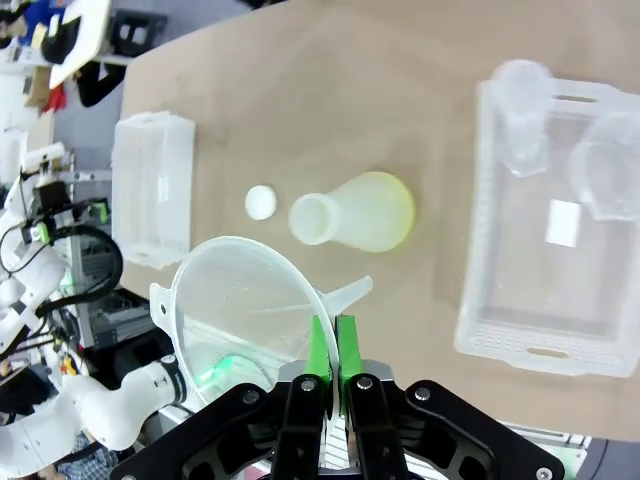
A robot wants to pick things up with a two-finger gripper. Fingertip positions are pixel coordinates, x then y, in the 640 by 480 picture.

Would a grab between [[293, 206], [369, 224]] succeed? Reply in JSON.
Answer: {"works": true}

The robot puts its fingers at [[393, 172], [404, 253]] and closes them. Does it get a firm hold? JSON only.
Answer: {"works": false, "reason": "misses"}

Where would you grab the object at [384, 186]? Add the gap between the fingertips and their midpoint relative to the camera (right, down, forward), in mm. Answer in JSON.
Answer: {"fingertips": [[340, 182], [347, 250]], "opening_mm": 68, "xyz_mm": [20, -27, 352]}

